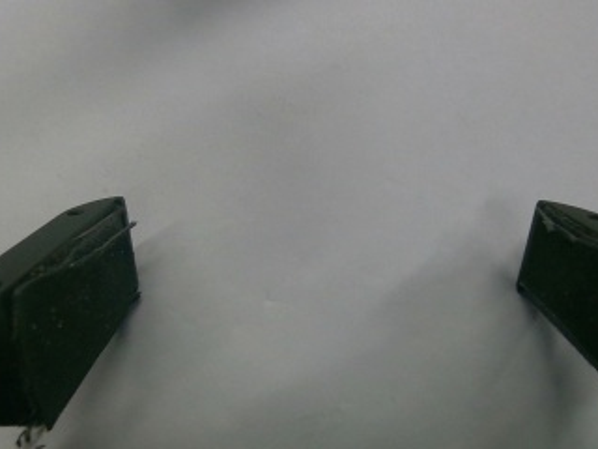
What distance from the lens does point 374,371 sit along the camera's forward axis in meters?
0.103

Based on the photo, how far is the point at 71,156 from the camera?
0.124 m

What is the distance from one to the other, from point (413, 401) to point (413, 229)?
1.82 inches

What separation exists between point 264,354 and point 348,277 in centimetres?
3.0

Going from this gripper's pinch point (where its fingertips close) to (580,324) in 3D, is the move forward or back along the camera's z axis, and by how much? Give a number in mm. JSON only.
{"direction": "back", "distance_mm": 39}

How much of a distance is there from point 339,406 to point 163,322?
48 millimetres

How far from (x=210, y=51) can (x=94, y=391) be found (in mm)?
110

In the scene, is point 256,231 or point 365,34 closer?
point 256,231

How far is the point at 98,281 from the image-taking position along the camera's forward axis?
7.7cm

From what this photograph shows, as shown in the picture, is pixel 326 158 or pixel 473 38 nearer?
pixel 326 158

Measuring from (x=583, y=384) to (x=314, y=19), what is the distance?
0.139m

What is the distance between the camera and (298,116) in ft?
0.427

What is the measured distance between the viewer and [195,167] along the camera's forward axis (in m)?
0.123

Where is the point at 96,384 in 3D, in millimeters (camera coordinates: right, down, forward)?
(-48, 38, 96)

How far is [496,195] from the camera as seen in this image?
0.122 m

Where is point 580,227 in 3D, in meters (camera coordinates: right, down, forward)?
(0.051, 0.001, 0.073)

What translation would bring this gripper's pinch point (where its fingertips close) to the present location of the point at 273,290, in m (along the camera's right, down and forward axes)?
(-0.017, 0.016, -0.002)

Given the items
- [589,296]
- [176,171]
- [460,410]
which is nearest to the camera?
[589,296]

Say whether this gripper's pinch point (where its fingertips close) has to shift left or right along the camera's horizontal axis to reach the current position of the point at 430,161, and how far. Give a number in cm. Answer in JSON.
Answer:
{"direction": "right", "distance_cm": 3.1}

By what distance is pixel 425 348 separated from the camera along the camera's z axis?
105mm

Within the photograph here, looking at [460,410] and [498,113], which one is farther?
[498,113]

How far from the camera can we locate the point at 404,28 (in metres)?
0.146

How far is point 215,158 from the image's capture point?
0.408 feet

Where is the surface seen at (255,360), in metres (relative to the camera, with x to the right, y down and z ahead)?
(-0.011, 0.035, 0.103)

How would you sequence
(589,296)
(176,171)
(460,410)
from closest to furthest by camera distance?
(589,296)
(460,410)
(176,171)

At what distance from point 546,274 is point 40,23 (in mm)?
173

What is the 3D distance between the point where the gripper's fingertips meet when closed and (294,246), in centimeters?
1.3
